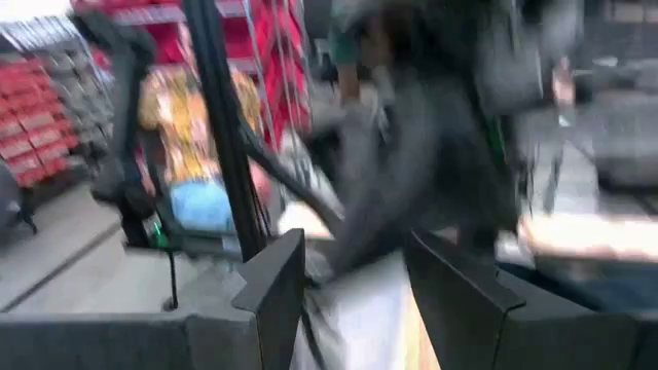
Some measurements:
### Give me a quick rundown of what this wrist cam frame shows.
The frame is badly motion-blurred, with two dark gripper fingers at the bottom and a large dark grey shape above them. Black arm-like hardware stands on the left, and there are red items on racks or shelves in the background. A light-coloured surface shows between the fingers.

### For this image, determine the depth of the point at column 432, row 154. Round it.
13cm.

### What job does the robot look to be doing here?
Unclear, too blurred to tell

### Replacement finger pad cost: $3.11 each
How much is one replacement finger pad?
$3.11

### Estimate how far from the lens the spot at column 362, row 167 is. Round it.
16cm.

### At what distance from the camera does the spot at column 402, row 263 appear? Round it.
13cm.

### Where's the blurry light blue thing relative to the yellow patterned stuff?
The light blue thing is just below the yellow patterned stuff.

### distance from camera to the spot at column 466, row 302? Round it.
7cm.

